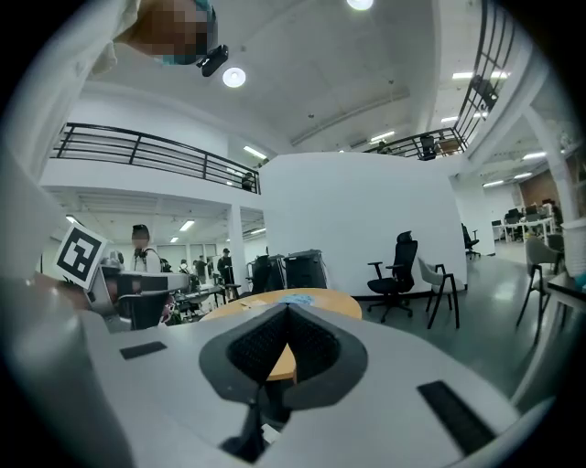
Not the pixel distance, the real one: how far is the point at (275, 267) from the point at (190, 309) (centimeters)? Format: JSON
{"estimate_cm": 184.7}
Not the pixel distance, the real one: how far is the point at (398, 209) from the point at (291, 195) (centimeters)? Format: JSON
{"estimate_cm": 207.2}
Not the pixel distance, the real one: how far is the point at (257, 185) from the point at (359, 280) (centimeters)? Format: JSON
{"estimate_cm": 326.6}
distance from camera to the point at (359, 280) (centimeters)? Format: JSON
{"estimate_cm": 218.1}
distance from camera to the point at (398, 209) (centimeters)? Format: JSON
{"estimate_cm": 186.7}
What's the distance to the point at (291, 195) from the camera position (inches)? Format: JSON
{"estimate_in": 116.0}
